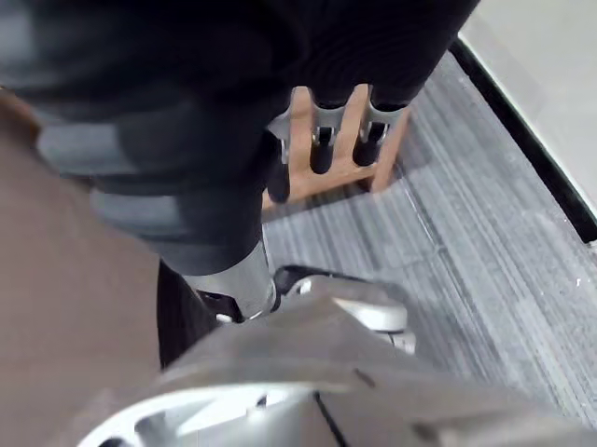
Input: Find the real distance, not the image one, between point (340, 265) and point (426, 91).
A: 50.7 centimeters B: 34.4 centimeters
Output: A
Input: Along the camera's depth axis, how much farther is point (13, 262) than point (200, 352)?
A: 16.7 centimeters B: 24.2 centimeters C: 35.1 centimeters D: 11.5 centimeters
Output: B
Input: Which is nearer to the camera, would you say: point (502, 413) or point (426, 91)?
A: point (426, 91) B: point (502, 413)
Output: B
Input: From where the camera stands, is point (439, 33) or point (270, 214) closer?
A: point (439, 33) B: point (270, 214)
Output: A
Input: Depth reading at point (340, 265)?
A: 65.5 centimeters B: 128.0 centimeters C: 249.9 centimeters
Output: A
